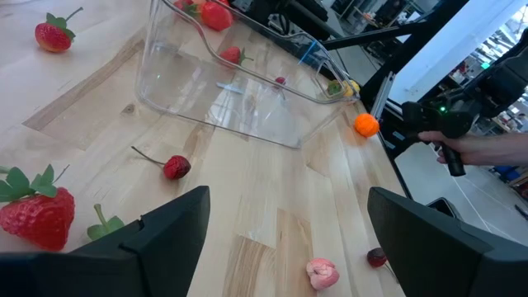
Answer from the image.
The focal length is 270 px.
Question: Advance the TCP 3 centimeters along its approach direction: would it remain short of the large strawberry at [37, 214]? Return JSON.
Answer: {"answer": false}

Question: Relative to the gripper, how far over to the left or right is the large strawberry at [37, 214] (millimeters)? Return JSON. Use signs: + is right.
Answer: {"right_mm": -123}

